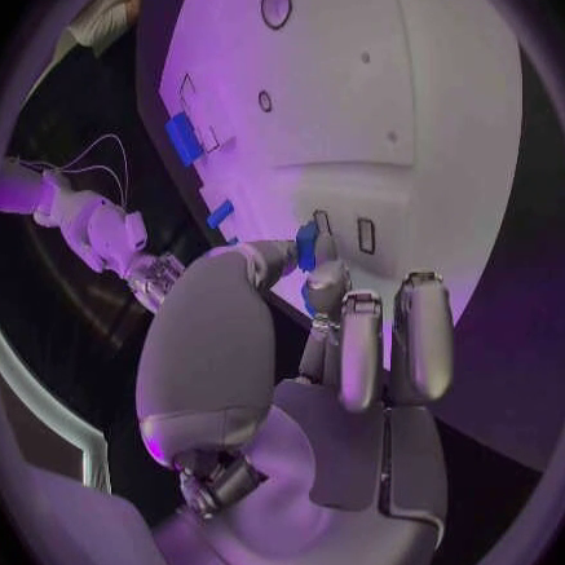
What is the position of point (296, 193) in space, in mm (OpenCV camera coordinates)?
(11, -58, 136)

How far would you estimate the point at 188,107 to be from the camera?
14.2cm

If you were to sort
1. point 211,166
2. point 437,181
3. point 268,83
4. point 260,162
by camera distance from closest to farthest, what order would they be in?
point 437,181 → point 268,83 → point 260,162 → point 211,166

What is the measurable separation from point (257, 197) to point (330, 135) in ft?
0.36

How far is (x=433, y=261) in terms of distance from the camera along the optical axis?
86 mm

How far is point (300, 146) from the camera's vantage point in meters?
0.10

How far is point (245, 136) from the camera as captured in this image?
13.5 centimetres

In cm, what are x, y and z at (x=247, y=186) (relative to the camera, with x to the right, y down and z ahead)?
(-3.9, -8.5, 18.3)

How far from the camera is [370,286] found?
13.9 centimetres

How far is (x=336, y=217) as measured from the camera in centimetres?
12.1

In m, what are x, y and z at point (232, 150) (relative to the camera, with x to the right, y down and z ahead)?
(-0.054, -0.111, 0.163)

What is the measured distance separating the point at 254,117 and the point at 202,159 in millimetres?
158

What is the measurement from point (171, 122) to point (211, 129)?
100 mm

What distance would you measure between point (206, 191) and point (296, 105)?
0.806 ft

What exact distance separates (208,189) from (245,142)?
15.6cm

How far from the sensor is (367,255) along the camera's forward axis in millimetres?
120

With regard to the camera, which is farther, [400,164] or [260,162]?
[260,162]

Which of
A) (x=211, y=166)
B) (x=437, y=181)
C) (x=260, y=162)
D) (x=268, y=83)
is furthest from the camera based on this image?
(x=211, y=166)

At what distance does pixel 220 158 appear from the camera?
0.19 metres

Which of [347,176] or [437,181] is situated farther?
[347,176]

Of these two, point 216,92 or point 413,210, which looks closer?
point 413,210

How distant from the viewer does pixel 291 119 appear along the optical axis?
0.308 feet
